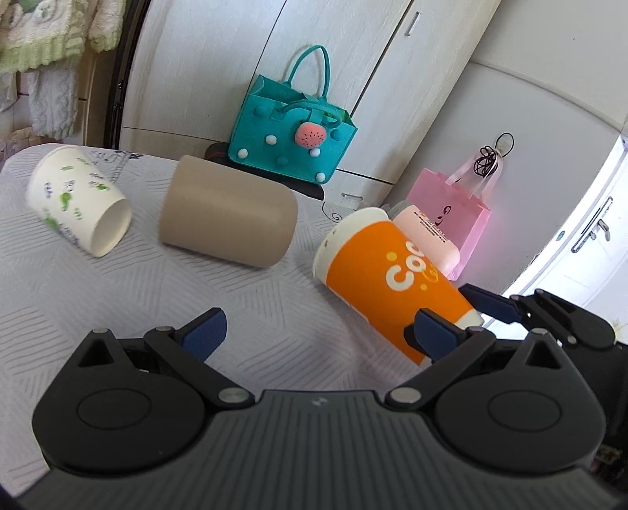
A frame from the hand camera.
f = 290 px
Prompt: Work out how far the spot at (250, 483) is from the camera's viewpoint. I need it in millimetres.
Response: 35

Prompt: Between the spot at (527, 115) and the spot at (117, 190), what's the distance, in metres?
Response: 1.00

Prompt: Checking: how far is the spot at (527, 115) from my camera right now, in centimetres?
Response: 67

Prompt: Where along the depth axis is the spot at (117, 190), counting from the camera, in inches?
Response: 7

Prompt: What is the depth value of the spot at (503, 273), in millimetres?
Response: 701

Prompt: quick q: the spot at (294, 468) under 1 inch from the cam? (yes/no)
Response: no

